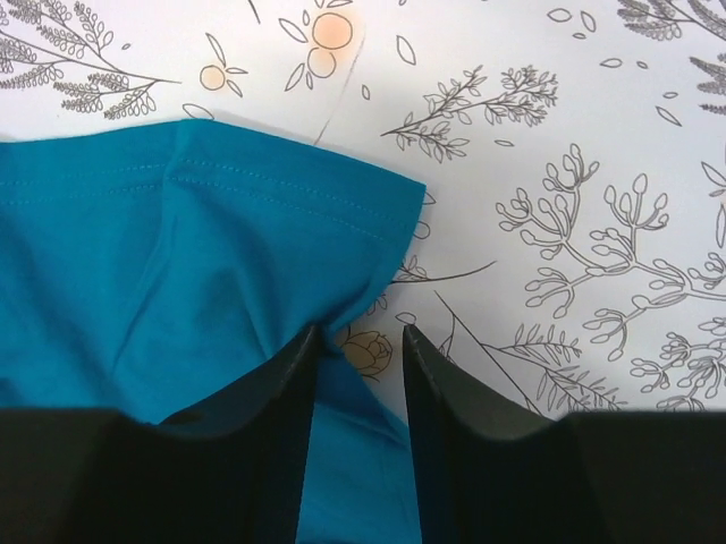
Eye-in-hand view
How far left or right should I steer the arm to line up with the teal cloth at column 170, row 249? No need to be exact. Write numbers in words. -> left: seven centimetres
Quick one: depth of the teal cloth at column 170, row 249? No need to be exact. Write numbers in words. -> fifteen centimetres
